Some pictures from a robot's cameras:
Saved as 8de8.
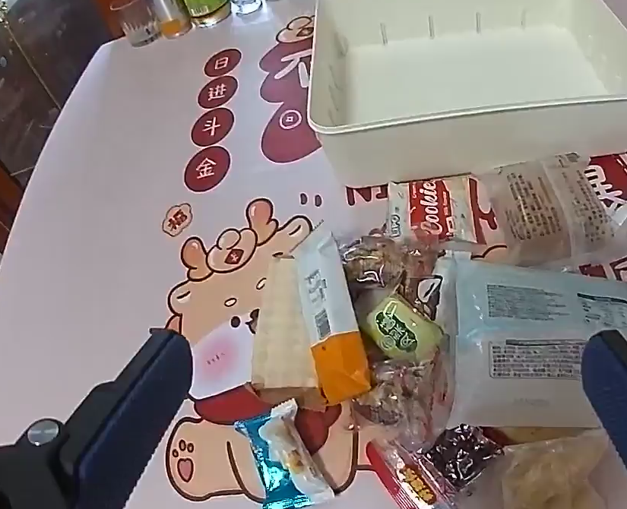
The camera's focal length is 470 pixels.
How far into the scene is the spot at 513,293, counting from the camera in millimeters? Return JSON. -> {"result_mm": 284}
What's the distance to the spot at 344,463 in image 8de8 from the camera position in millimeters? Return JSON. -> {"result_mm": 302}
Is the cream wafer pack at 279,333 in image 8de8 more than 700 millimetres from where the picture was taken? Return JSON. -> {"result": false}
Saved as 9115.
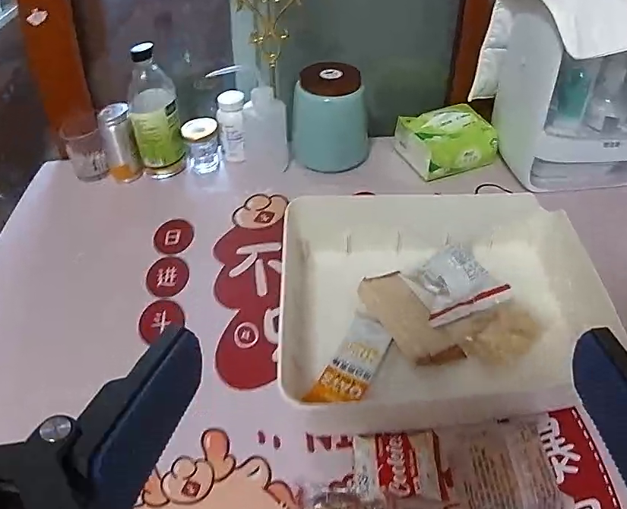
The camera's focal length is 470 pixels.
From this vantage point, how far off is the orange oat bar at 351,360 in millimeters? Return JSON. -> {"result_mm": 432}
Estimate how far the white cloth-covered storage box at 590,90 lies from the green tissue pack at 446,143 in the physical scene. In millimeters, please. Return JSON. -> {"result_mm": 216}
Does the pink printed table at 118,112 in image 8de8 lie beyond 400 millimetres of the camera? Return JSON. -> {"result": true}
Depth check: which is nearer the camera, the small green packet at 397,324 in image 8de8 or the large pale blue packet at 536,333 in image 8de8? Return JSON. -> {"result": "large pale blue packet"}
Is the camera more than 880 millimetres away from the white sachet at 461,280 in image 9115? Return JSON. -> {"result": false}
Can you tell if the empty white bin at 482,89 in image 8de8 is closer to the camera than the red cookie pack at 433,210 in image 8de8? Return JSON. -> {"result": false}
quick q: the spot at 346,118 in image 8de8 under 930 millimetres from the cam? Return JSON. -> {"result": true}
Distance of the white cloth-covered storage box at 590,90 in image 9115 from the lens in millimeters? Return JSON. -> {"result_mm": 510}
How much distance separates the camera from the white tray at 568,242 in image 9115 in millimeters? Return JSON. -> {"result_mm": 453}
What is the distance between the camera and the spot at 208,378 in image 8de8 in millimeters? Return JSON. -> {"result_mm": 360}
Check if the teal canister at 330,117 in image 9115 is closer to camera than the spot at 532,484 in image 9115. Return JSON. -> {"result": false}
